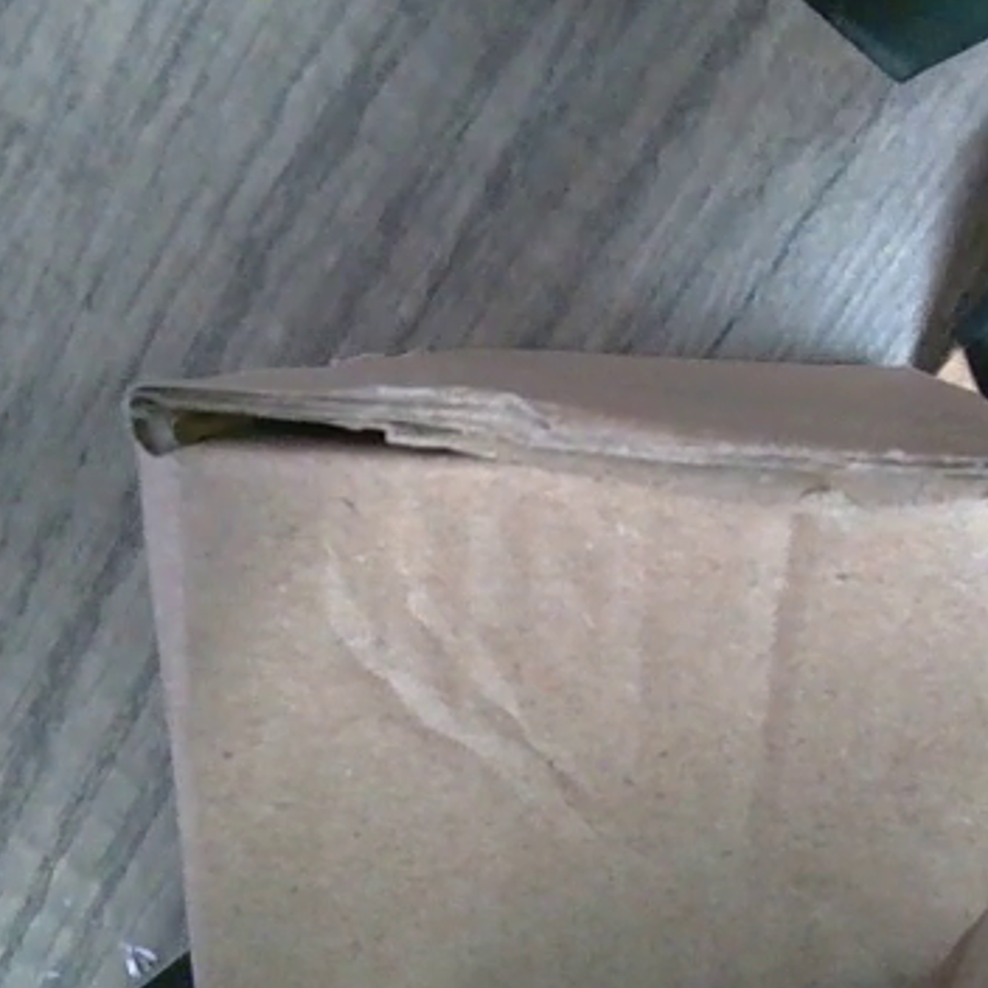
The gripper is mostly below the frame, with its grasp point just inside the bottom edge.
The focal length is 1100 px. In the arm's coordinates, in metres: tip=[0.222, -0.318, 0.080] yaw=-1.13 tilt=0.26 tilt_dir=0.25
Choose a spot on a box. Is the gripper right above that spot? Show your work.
Box: pixel (661, 731)
Spot straight below the gripper: (627, 946)
Offset right in the picture: about 0.001 m
Offset up in the picture: about 0.028 m
Picture right, in the arm's axes = (cos(yaw), sin(yaw)) = (cos(-1.13), sin(-1.13)) = (0.427, -0.904)
Picture up, in the arm's axes = (-sin(yaw), cos(yaw)) = (0.904, 0.427)
Move = offset right * picture right + offset up * picture up = 0.001 * (0.427, -0.904) + 0.028 * (0.904, 0.427) = (0.026, 0.011) m
Target = tip + move = (0.222, -0.318) + (0.026, 0.011) = (0.248, -0.307) m
Distance to move = sqrt(0.026^2 + 0.011^2) = 0.028 m
Lined up (within 0.02 m)? 0.028 >= 0.02, so no
